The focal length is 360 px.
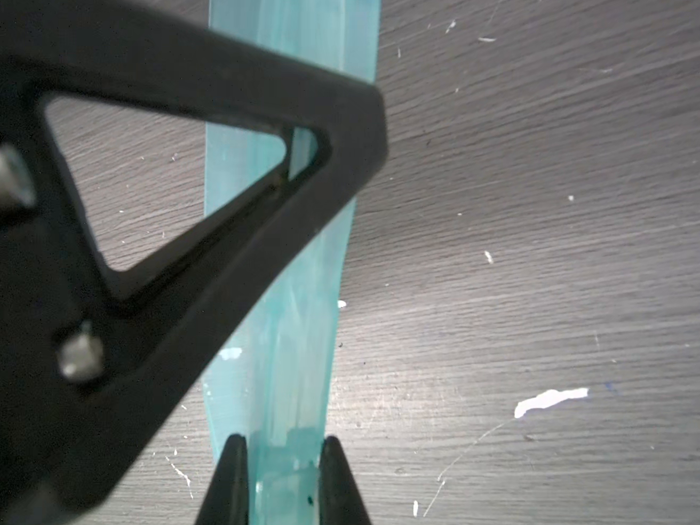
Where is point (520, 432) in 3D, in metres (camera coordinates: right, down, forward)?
(0.085, 0.080, 0.200)

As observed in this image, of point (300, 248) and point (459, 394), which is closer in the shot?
point (300, 248)

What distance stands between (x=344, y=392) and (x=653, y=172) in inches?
6.97

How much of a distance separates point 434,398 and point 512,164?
0.392 feet

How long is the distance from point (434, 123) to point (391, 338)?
0.109 m

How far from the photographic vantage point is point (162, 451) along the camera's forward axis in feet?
0.807

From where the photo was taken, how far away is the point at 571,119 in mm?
178

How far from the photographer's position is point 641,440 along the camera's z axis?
191 mm

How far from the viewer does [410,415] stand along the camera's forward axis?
21.0 centimetres

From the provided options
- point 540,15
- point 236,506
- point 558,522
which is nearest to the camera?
point 236,506

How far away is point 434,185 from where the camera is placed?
192 millimetres

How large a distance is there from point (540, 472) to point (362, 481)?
93 mm

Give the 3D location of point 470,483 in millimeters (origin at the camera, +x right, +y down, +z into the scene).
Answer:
(62, 110, 208)

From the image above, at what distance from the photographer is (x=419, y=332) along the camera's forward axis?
0.667ft

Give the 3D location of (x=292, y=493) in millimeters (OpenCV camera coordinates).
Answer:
(-14, 49, 82)

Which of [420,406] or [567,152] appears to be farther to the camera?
[420,406]

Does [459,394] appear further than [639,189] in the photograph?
Yes

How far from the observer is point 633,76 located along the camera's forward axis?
0.566 feet

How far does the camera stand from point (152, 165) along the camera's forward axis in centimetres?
22.0

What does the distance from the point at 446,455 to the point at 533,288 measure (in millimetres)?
96

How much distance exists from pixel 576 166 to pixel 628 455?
12.9 cm

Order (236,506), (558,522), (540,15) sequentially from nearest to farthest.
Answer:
(236,506), (540,15), (558,522)

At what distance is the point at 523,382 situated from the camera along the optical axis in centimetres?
19.7
